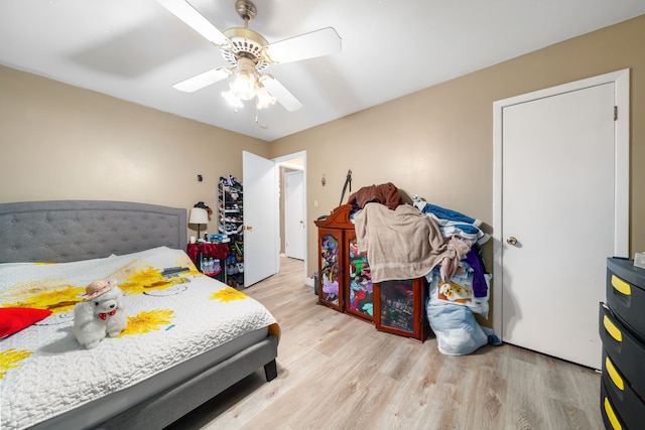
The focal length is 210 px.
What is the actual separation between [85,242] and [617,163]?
14.6 ft

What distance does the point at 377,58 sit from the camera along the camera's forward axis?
176 centimetres

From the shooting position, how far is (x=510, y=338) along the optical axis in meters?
1.82

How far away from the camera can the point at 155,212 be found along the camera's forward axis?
2559mm

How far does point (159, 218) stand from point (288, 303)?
6.21 ft

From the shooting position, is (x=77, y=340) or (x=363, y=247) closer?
(x=77, y=340)

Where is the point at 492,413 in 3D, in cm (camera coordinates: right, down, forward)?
(98, 114, 123)

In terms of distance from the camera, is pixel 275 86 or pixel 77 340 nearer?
pixel 77 340

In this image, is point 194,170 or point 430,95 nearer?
point 430,95

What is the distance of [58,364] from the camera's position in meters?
0.90

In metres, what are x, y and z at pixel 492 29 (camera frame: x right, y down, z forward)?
(1.18, -1.29, 1.48)

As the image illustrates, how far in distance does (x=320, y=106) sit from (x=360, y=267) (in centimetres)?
192

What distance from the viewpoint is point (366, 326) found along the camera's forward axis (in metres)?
2.16

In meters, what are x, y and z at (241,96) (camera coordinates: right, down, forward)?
(-0.51, -0.75, 1.35)

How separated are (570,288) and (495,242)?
0.54m

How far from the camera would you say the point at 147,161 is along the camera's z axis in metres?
2.55

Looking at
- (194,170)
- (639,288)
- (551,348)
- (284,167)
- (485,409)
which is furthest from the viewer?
(284,167)

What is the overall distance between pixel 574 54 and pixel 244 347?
3118mm

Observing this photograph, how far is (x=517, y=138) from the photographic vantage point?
1.76 meters

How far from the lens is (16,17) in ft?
4.52

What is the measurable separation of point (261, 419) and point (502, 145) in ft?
8.68

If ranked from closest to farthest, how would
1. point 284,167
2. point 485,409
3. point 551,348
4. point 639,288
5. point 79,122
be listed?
1. point 639,288
2. point 485,409
3. point 551,348
4. point 79,122
5. point 284,167

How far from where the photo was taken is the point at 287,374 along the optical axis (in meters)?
1.54
